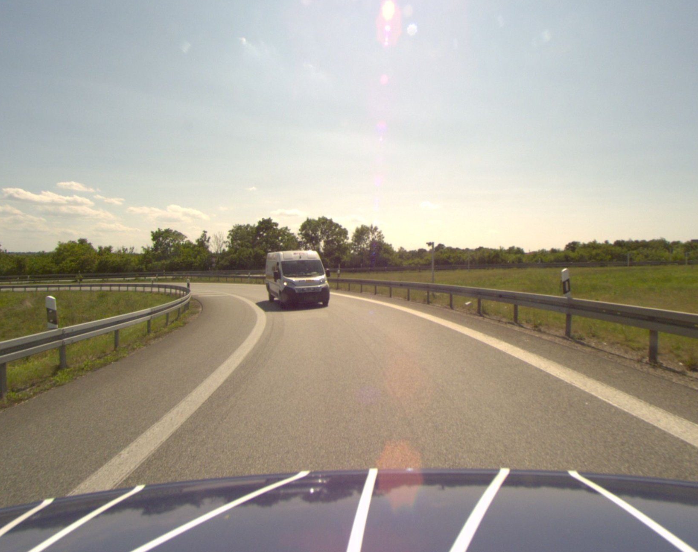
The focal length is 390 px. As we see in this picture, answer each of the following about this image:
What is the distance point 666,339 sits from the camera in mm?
4891

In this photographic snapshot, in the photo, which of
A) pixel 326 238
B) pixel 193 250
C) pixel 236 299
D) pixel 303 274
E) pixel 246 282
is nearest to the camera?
pixel 303 274

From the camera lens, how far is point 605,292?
15920mm

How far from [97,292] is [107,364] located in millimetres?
39839

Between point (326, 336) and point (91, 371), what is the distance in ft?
15.9

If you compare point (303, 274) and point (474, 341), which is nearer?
point (474, 341)

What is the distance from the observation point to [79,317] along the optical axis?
101ft

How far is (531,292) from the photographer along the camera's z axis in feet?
60.3

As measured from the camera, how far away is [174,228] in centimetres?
8110

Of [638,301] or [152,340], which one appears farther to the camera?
[638,301]

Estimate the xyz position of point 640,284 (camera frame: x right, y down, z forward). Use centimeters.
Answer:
(1423, 44, 1800)

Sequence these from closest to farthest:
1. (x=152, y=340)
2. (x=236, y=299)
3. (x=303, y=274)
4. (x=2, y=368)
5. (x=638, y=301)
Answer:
(x=2, y=368) → (x=152, y=340) → (x=638, y=301) → (x=303, y=274) → (x=236, y=299)

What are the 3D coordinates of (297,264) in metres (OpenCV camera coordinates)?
(-2.16, -0.48, 17.12)

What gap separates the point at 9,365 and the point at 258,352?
12.8 feet

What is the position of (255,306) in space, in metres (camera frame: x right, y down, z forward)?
(-4.50, 1.46, 19.43)

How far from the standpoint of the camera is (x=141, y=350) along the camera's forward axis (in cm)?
991

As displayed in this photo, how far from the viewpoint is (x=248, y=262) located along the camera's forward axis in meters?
66.5

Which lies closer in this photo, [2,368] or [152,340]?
[2,368]

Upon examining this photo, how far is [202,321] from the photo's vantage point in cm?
1482

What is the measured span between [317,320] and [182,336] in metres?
4.01

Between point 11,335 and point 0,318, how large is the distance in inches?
355

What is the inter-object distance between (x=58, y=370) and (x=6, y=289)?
5700 centimetres

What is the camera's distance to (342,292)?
927 inches
